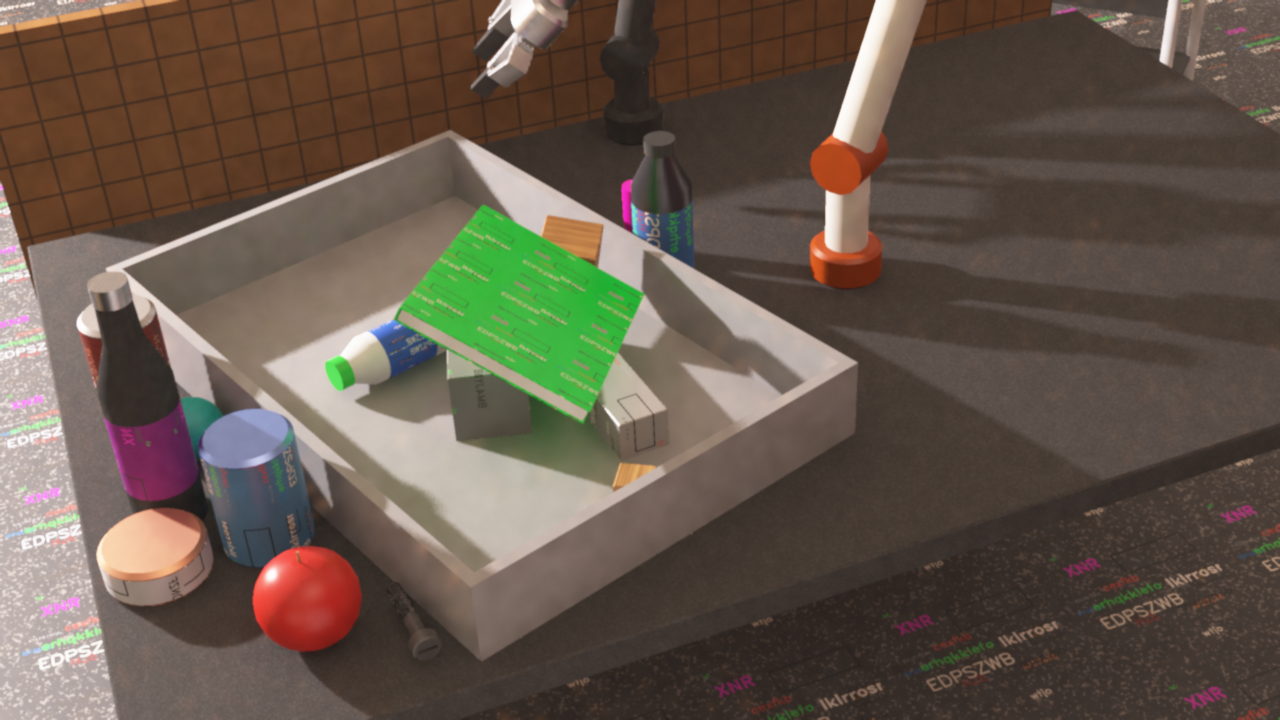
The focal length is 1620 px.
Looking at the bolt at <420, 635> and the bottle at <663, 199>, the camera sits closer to the bolt.
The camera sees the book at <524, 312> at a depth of 135 cm.
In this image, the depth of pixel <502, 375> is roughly 127 cm.
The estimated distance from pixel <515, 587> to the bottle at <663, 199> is 48 cm.
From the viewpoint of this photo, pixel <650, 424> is 138 cm away.
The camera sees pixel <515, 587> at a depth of 120 cm.
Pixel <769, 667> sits 207 cm from the camera.
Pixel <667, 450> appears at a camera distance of 140 cm.
